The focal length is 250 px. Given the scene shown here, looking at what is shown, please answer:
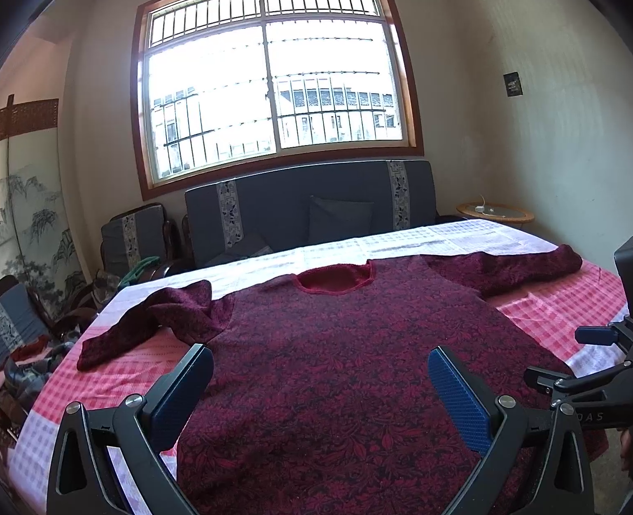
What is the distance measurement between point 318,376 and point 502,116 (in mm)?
2140

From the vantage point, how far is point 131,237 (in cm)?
130.2

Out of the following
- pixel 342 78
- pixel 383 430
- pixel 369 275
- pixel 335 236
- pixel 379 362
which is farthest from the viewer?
pixel 342 78

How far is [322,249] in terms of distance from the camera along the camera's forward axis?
2.266 feet

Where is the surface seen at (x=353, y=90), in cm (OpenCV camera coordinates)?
(27.2, -124.4, 158.3)

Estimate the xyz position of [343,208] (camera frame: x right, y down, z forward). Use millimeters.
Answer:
(143, -264, 1346)

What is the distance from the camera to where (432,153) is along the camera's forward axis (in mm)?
1603

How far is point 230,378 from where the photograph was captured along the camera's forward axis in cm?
26.1

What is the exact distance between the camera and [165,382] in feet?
0.23

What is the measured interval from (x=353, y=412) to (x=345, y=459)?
5.2 cm

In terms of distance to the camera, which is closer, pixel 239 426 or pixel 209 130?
pixel 239 426

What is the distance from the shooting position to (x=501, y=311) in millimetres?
321

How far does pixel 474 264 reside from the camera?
1.441ft

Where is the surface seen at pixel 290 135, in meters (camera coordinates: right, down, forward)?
(-0.184, -0.848, 1.616)

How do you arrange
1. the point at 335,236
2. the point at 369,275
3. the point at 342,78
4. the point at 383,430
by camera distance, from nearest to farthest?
the point at 383,430, the point at 369,275, the point at 335,236, the point at 342,78

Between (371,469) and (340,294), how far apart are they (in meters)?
0.31

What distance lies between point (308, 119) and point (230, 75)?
682 millimetres

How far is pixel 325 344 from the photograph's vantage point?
307 mm

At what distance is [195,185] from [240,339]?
4.647 feet

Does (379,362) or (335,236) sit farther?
(335,236)

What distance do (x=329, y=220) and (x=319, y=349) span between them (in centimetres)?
108.4

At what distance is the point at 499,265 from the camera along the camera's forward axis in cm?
43.8
